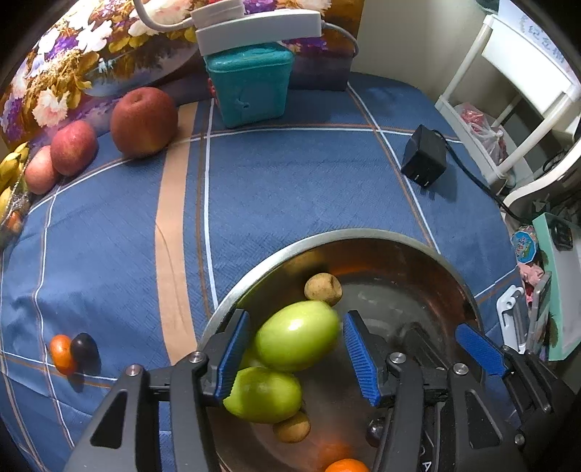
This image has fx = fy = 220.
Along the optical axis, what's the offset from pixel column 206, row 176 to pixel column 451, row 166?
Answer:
Approximately 5.5 centimetres.
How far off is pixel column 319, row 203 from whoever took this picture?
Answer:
18.7 centimetres, roughly.
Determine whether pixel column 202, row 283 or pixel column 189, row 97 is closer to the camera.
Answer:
I'd say pixel column 202, row 283.
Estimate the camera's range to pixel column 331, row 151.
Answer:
21.0 centimetres, roughly.
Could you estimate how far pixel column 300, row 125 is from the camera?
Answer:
I'd say 21.9 centimetres.
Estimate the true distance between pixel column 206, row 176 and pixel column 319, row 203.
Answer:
Somewhere around 10.6 centimetres.
